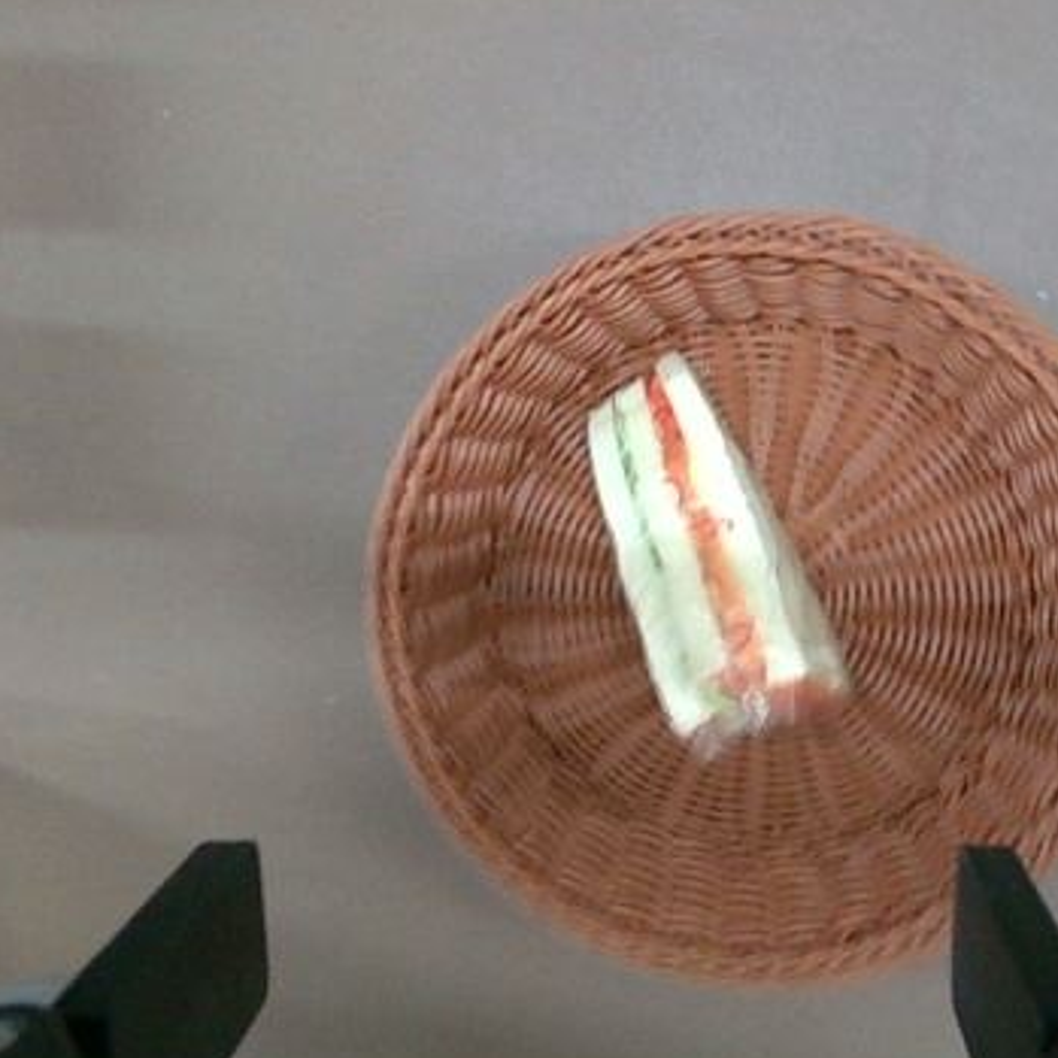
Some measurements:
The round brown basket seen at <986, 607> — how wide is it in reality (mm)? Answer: 290 millimeters.
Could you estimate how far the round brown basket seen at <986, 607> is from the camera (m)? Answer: 0.48 meters.
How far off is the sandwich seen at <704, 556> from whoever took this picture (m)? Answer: 0.39 meters.
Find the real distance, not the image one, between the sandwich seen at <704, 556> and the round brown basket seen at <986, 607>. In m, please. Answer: 0.15 meters.
